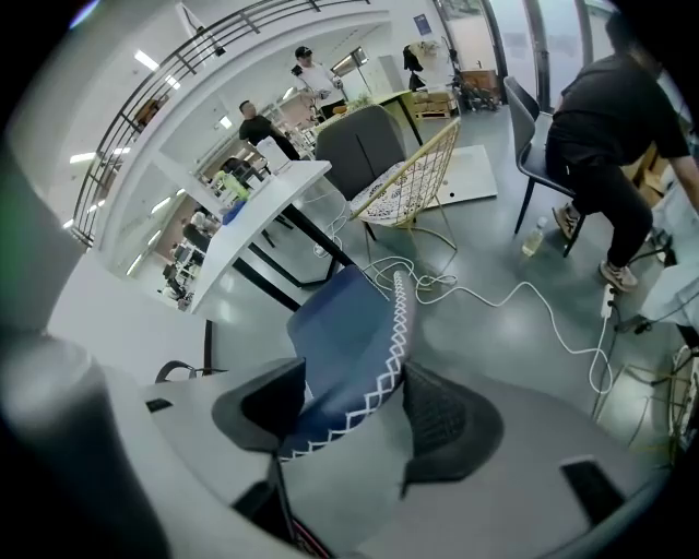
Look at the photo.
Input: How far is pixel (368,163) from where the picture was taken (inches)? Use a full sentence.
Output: In camera coordinates, pixel (368,163) has a depth of 27.2 in.
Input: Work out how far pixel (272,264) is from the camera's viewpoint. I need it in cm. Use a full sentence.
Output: The camera is separated from pixel (272,264) by 104.3 cm.
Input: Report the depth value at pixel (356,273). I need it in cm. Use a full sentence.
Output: The camera sees pixel (356,273) at a depth of 60.0 cm.
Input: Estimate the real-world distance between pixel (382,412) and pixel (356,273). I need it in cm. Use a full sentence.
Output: The segment joining pixel (382,412) and pixel (356,273) has a length of 68.3 cm.
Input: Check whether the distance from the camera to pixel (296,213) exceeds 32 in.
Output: No.
